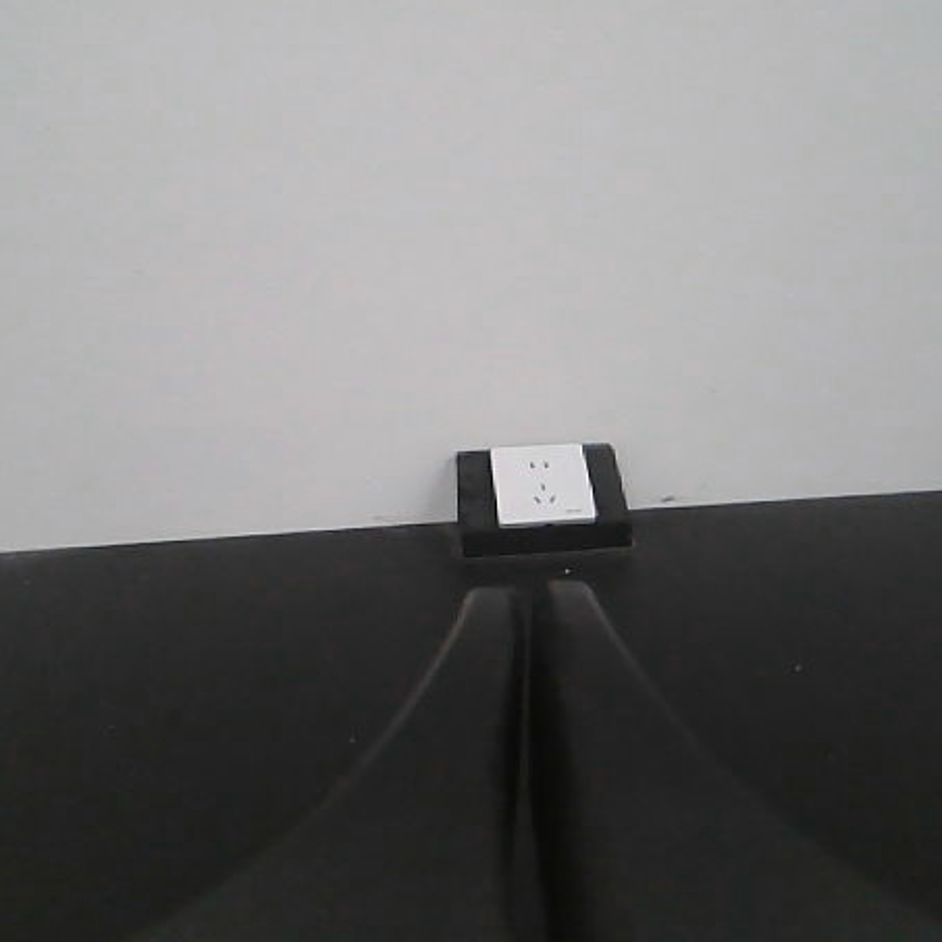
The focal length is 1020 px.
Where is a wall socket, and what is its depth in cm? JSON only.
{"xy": [541, 483], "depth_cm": 92.1}
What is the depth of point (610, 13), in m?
0.87
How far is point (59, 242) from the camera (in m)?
0.86
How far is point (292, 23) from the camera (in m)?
0.84
